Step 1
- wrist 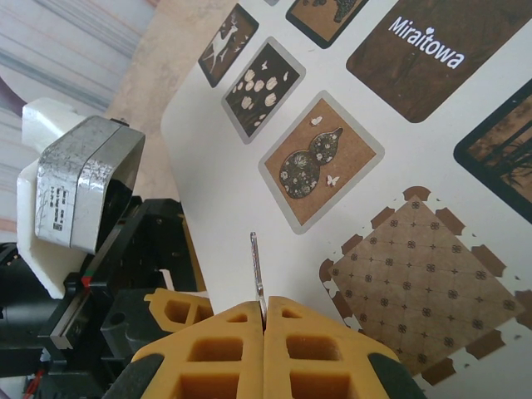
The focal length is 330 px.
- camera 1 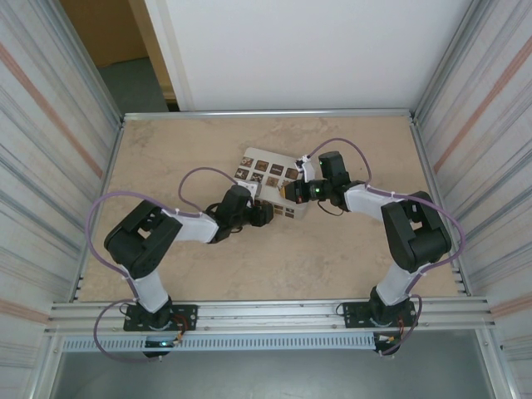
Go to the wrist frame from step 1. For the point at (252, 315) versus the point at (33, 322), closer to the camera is the point at (252, 315).
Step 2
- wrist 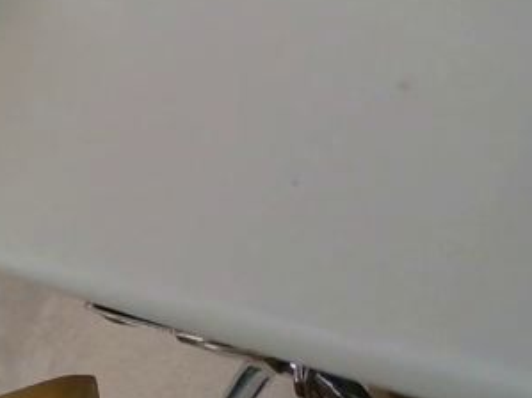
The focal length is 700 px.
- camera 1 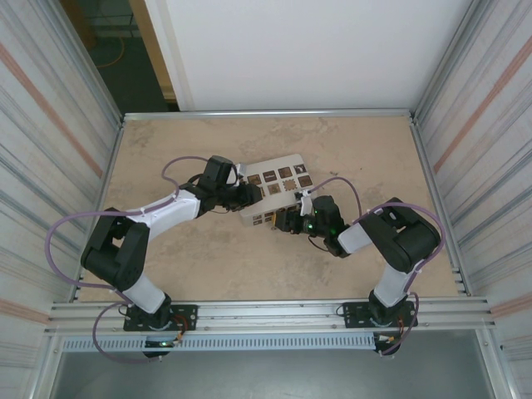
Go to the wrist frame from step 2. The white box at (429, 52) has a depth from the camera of 38mm.
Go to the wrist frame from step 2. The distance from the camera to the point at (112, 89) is 63mm.
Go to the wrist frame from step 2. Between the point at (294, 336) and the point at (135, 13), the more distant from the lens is the point at (135, 13).
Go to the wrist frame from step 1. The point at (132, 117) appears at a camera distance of 488mm.
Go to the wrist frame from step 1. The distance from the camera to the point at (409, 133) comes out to 91mm.
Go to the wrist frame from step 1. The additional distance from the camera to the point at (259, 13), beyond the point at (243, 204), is 26mm.
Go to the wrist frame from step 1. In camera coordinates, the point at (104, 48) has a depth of 600mm.
